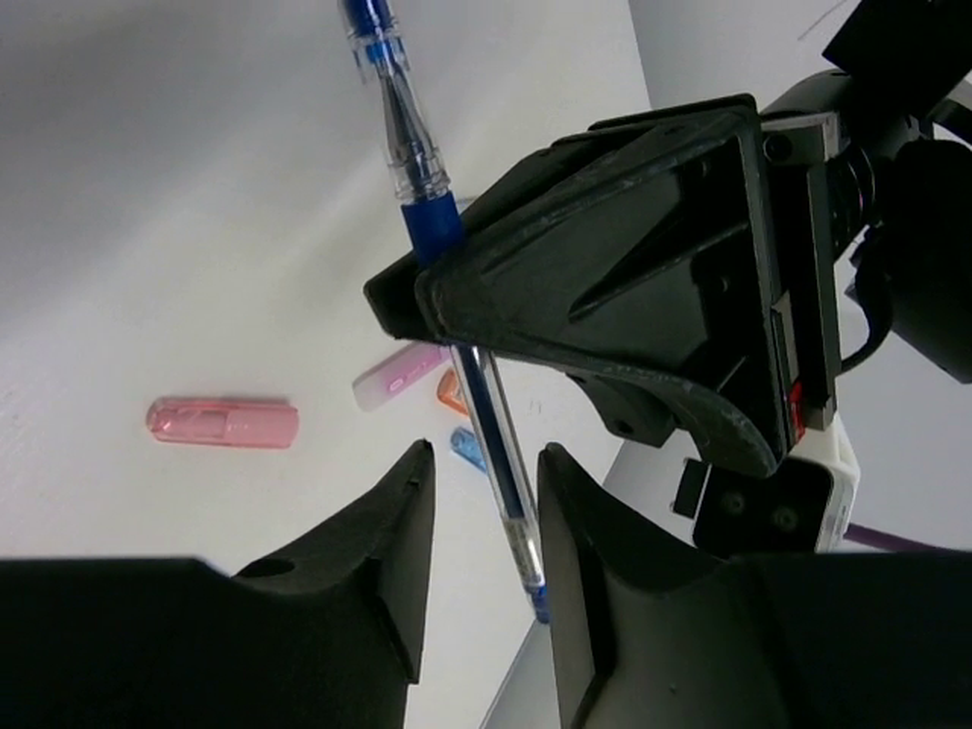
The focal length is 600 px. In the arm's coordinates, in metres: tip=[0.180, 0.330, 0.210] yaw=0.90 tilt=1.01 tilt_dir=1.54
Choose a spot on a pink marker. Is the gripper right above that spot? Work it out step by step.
Pink marker: pixel (222, 422)
Where the gripper would land: (111, 323)
Gap right in the picture ≈ 0.041 m
Gap up in the picture ≈ -0.063 m
Picture right, in the arm's axes = (cos(yaw), sin(yaw)) = (cos(0.90), sin(0.90)) = (0.622, 0.783)
Picture up, in the arm's axes = (-sin(yaw), cos(yaw)) = (-0.783, 0.622)
Move = gap right × picture right + gap up × picture up = 0.041 × (0.622, 0.783) + (-0.063) × (-0.783, 0.622) = (0.075, -0.007) m
New position = tip + move = (0.180, 0.330) + (0.075, -0.007) = (0.255, 0.323) m
Length of the move = √(0.075² + (-0.007)²) = 0.075 m
Lined up (within 0.02 m)? 0.075 ≥ 0.02, so no
